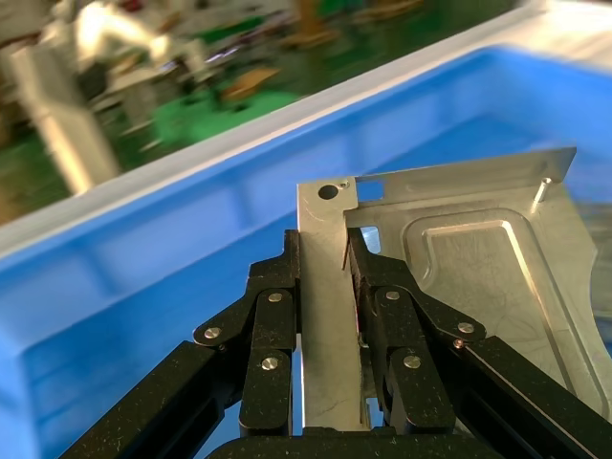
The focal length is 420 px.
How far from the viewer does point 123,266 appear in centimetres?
29.4

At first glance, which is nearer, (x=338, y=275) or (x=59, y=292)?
(x=338, y=275)

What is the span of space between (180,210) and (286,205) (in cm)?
8.9

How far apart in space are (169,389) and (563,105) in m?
0.390

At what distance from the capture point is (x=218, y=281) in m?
0.307

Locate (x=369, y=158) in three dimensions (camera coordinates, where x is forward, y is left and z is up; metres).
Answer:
(0.371, -0.056, 0.063)

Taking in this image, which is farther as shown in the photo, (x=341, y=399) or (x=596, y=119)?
(x=596, y=119)

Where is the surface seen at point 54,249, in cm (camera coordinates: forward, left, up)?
(26.3, 16.3, -1.3)

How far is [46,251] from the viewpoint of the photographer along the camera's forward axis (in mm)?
261

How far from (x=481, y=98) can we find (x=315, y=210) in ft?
1.029

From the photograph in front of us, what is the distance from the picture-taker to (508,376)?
0.092 metres

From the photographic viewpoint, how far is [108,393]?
0.249m

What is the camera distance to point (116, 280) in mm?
296

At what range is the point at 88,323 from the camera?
291mm

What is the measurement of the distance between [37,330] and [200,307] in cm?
11.2

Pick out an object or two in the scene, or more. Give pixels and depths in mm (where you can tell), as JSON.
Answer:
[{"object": "silver-grey stamped plate", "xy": [462, 277]}, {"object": "blue bin", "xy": [78, 316], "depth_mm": 292}]

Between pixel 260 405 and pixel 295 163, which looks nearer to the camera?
pixel 260 405

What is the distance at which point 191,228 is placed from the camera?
0.310 meters
